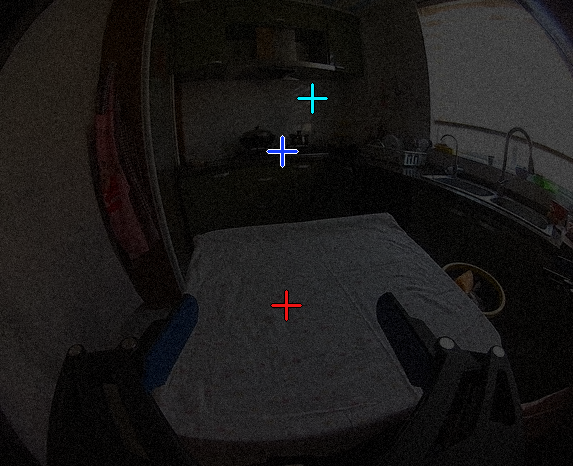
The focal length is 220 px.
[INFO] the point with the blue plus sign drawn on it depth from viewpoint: 6 ft
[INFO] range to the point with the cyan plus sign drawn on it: 6 ft
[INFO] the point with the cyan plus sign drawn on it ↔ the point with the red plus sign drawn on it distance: 7 ft
